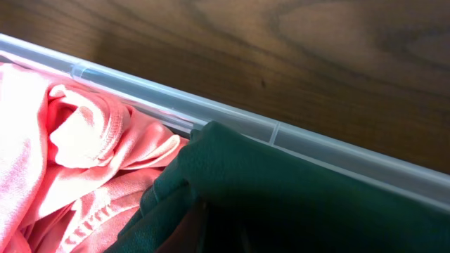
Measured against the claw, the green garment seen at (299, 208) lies right.
